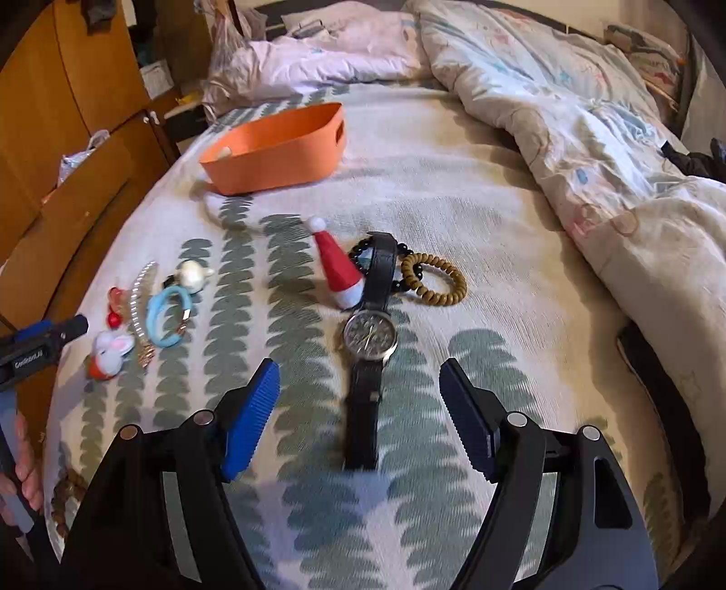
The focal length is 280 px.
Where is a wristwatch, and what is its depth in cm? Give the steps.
Location: (369, 332)
Edge pixels: (348, 351), (394, 351)
Apparent size = 394 − 348 = 46 px
True size ≈ 3.0 cm
Distance = focal length × true size ÷ apparent size = 280 × 3.0 ÷ 46 = 18.3 cm
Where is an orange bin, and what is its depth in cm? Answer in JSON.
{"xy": [296, 146], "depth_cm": 27.8}
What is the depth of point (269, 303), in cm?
23.3
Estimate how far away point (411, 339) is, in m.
0.186
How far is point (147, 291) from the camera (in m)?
0.257
